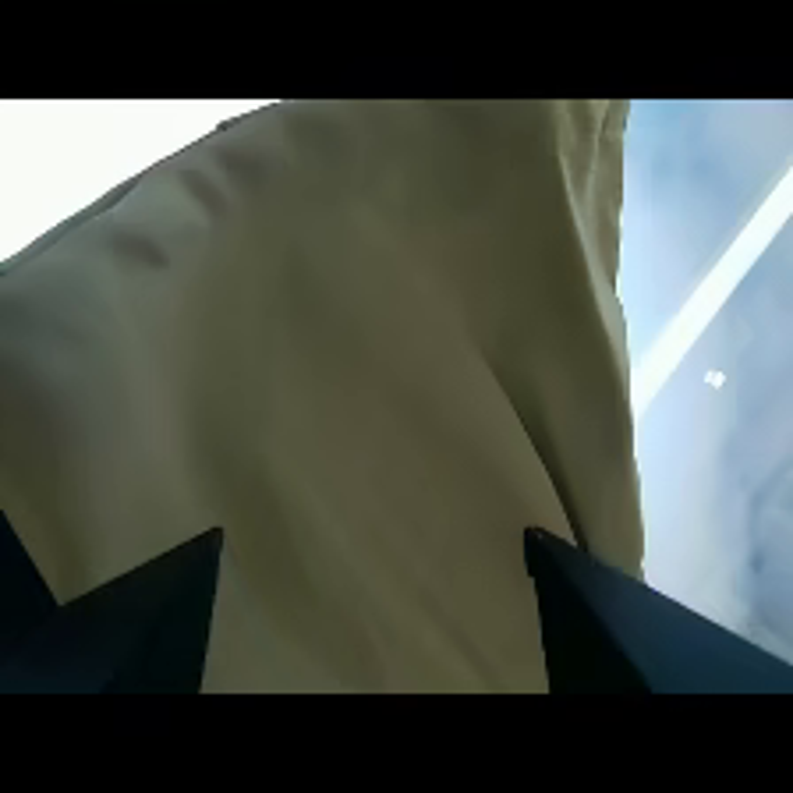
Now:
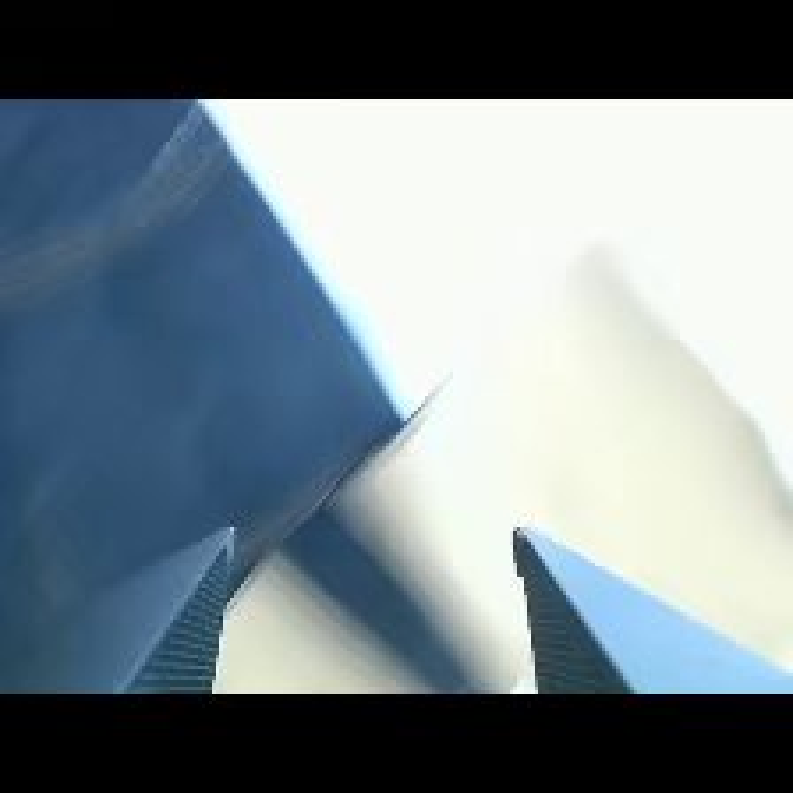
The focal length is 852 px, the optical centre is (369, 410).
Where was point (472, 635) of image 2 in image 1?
out of view
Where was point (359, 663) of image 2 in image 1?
out of view
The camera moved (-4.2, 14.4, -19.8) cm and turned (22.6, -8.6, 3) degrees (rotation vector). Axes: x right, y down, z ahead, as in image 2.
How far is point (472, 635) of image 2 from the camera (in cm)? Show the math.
In image 1: out of view, so can't triangulate
Depth by eye ≈ 40.8 cm
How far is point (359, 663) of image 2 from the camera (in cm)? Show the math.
In image 1: out of view, so can't triangulate
Depth by eye ≈ 38.7 cm
